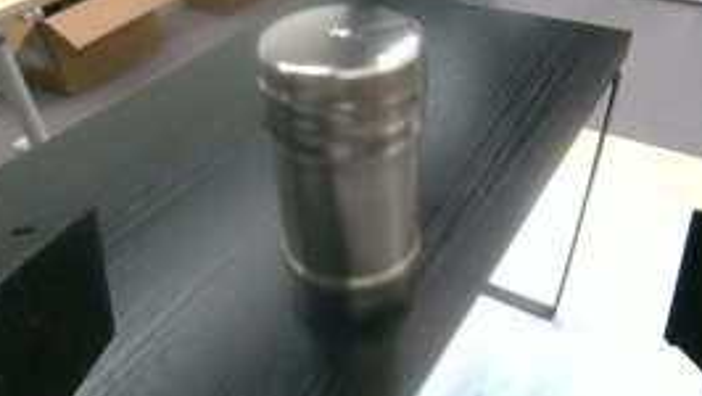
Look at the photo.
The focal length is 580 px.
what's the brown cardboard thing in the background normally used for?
Storing or shipping things.
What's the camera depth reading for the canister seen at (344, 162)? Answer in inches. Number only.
5.2
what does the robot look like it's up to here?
The open gripper seems to be lining up to grasp the shiny metal container on the black table.
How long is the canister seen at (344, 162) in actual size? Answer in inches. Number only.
3.0
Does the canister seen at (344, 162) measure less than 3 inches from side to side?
Yes.
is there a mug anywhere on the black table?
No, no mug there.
